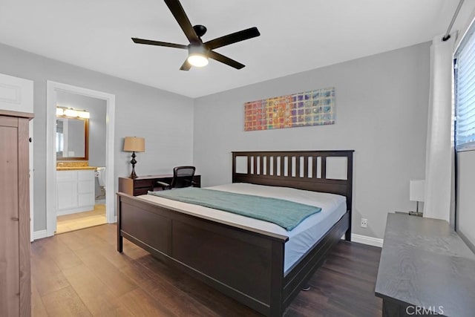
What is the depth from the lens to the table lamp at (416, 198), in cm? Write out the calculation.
Opposite edges: (417, 179), (416, 216)
Real span across the line of sight ≈ 38.6 cm
Span in pixels = sqrt((417 - 416)^2 + (216 - 179)^2) = 37 px
Focal length ≈ 220 px
Distance from the camera = focal length * real span / span in pixels = 220 * 38.6 / 37 = 229.5 cm
